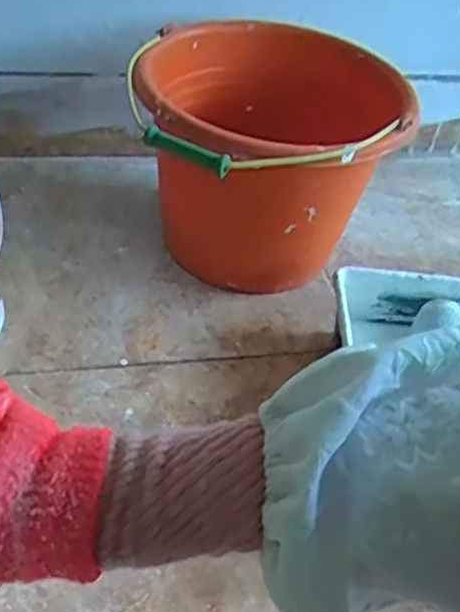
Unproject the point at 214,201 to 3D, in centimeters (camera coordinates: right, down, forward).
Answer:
(-1.5, -9.7, 67.8)

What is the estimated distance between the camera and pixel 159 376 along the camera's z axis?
66.3cm

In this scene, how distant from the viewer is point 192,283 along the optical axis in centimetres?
76.2

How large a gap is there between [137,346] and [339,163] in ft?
0.822

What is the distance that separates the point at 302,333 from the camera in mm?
729

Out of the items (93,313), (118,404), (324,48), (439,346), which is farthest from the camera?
(324,48)

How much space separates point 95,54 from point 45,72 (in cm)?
6.2

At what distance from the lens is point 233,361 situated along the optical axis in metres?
0.693

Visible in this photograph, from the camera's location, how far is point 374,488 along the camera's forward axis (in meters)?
0.263

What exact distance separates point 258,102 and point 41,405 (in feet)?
1.445

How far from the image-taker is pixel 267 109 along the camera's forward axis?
84.6 centimetres

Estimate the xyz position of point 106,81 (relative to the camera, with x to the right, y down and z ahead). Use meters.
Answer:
(-0.151, -0.273, 0.886)

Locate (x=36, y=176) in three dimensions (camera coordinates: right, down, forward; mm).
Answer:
(-238, -159, 882)

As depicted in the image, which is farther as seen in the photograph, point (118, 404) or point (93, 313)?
point (93, 313)

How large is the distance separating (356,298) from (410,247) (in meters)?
0.196

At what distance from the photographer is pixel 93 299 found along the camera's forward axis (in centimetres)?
73.3

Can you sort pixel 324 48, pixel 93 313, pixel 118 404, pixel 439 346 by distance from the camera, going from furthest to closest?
pixel 324 48, pixel 93 313, pixel 118 404, pixel 439 346

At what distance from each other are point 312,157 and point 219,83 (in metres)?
0.255

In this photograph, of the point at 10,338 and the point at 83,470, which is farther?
the point at 10,338

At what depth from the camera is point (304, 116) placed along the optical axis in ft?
2.736

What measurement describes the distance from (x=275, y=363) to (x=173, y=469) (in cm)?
40.8

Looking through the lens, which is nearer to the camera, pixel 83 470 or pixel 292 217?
pixel 83 470

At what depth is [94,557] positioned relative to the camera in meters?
0.293
